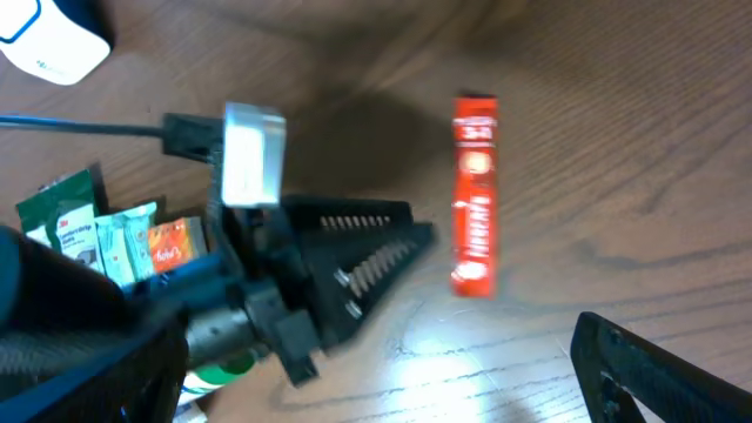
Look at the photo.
1. what sideways move puts the gripper in line with the red packet located at (x=476, y=123) (cm)?
Looks like 8.2 cm to the right.
2. Determine the axial distance between the fingertips and the red packet located at (x=476, y=123). In cm, please.
Roughly 23.8 cm.
